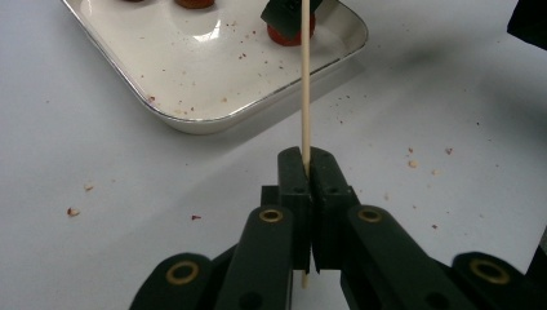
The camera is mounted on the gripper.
depth to point <533, 71> (mm): 225
more distant of point <129, 195> / point <173, 34>: point <173, 34>
depth at point <14, 66> (mm): 141
depth to point <400, 169> (mm): 148
point <356, 31> depth estimate (mm): 187
Euclidean distance point <129, 195> to point <356, 31> (mm): 169
point <336, 222> camera depth (mm): 73
